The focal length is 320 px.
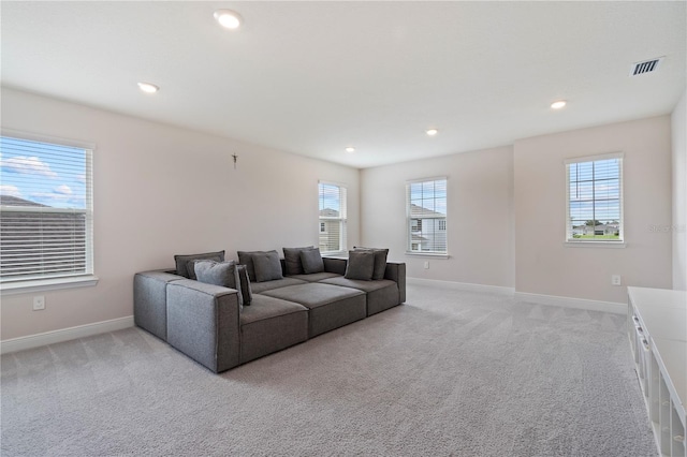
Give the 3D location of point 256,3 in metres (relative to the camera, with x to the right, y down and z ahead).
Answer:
(-0.51, -1.30, 1.87)

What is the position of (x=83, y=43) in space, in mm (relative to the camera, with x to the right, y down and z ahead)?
(-1813, -1290, 2248)

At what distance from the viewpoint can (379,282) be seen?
4.44 meters

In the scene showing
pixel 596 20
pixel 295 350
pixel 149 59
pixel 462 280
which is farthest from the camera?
pixel 462 280

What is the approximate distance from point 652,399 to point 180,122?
482 centimetres

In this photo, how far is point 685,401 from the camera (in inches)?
44.3

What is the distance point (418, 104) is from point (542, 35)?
1352mm

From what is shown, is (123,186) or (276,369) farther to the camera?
(123,186)

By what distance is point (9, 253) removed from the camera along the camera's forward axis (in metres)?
2.98

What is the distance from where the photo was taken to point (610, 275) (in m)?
4.15

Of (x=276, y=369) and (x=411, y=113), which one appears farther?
(x=411, y=113)

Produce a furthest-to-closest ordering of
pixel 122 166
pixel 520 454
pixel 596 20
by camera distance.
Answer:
1. pixel 122 166
2. pixel 596 20
3. pixel 520 454

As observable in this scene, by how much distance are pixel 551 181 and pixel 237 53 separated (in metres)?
4.33

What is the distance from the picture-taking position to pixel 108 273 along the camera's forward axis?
3514 millimetres

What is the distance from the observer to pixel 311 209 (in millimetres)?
5922

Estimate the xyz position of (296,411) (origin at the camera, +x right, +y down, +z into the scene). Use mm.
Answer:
(-290, 1135, 2002)

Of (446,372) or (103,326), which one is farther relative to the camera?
(103,326)

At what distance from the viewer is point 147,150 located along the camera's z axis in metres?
3.82

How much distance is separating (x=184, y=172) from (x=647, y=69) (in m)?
4.83

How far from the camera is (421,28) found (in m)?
2.10

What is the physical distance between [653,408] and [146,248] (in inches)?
180

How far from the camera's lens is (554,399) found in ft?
6.92

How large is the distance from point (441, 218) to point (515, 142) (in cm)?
175
